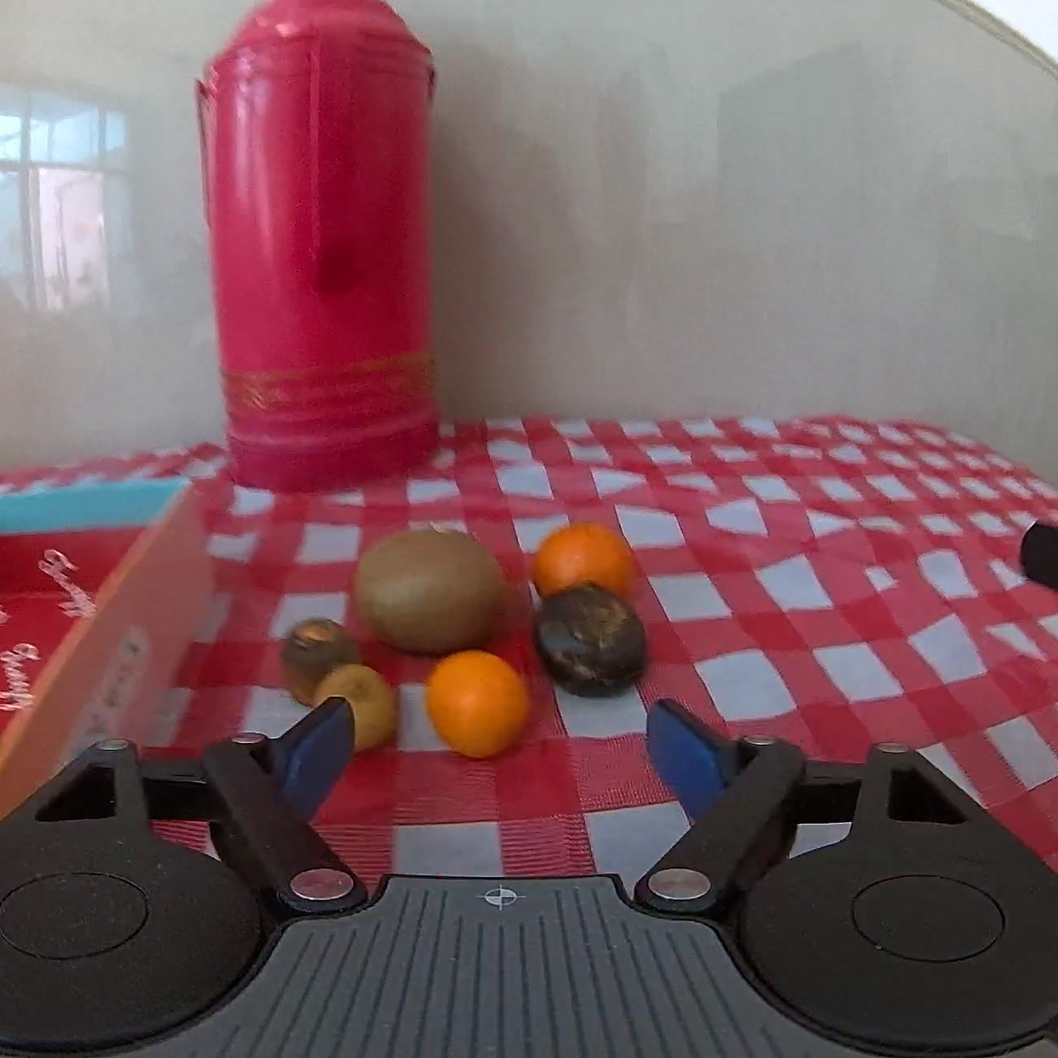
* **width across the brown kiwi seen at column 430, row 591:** 0.06 meters.
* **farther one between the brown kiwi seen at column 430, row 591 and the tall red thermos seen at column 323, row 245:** The tall red thermos.
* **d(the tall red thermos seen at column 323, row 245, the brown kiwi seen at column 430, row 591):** 0.19 meters.
